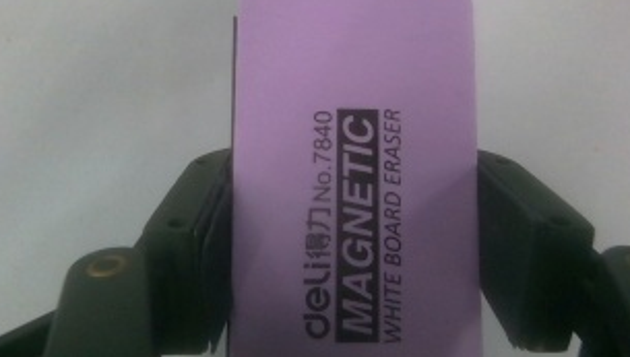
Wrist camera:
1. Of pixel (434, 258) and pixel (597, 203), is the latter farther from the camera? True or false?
true
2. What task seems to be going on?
A gripper seems to be grasping or holding a whiteboard eraser.
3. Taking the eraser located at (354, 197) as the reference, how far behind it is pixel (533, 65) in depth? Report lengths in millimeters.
74 millimeters
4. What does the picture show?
A purple Deli magnetic whiteboard eraser sits between two dark gripper fingers against a plain, pale grey-white background.
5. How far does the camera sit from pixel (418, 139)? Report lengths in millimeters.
81 millimeters
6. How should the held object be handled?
Grip it firmly by its two long sides, without squeezing too hard, so it doesn't slip or get crushed.
